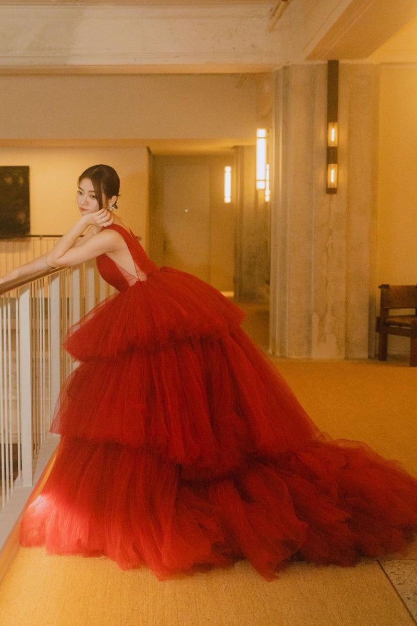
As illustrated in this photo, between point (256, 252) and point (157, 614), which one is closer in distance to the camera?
point (157, 614)

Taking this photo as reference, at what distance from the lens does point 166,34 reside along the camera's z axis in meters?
6.35

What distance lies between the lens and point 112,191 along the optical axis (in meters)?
2.76

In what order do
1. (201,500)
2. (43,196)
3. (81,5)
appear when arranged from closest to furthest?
(201,500)
(81,5)
(43,196)

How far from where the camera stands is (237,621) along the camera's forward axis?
2070mm

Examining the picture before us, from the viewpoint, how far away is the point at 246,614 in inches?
82.9

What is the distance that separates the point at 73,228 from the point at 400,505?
162 cm

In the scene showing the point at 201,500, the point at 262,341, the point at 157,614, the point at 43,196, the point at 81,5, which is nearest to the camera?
the point at 157,614

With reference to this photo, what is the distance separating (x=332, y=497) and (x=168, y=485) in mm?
605

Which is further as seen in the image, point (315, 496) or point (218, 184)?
point (218, 184)

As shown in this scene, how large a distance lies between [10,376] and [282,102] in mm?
4730

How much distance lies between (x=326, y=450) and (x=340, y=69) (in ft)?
14.4

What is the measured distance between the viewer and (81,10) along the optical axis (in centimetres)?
631

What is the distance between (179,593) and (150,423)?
0.62 metres

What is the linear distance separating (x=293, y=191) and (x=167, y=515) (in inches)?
180

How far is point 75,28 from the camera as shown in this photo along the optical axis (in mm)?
6359

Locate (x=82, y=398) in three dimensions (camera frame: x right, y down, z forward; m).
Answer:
(-0.48, 0.33, 2.72)

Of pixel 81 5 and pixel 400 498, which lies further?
pixel 81 5

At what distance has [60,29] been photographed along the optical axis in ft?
20.9

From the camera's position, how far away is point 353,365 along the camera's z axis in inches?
250

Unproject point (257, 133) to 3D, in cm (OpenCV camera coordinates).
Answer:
(50, -183, 718)

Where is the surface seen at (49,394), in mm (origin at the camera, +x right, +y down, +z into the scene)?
(-822, 420, 3658)

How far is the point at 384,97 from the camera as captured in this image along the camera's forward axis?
21.6 feet
